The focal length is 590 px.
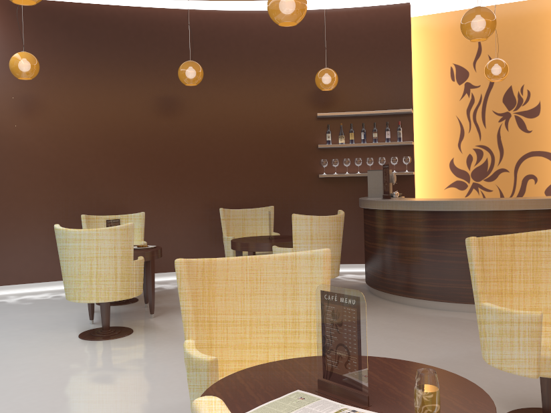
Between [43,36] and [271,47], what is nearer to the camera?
[43,36]

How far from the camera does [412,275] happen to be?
611 cm

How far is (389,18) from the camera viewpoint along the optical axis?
836 centimetres

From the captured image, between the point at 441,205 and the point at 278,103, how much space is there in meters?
3.51

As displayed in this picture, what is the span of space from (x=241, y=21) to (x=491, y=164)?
419 cm

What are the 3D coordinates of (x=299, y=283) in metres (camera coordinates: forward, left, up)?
(2.81, -0.11, -0.36)

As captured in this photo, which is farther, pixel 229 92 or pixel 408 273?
pixel 229 92

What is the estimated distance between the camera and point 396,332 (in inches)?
202

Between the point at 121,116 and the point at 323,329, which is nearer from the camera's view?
the point at 323,329

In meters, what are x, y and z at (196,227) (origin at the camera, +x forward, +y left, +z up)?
(8.44, 1.12, -0.30)

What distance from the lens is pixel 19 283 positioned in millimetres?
7713

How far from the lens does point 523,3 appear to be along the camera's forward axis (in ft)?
27.4

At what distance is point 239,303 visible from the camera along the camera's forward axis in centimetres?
280

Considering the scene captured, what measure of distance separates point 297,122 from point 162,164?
79.3 inches

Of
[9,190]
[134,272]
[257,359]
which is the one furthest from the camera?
[9,190]

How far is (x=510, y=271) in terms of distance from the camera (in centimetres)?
343

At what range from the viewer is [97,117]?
800 centimetres

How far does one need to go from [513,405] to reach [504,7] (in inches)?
264

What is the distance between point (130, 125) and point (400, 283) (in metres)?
4.28

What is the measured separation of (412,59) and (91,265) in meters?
6.13

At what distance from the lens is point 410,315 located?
574 cm

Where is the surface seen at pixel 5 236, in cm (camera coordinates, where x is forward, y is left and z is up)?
(763, 347, -39)

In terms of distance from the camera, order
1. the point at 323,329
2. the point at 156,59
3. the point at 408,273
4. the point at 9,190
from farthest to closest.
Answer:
the point at 156,59 > the point at 9,190 > the point at 408,273 > the point at 323,329
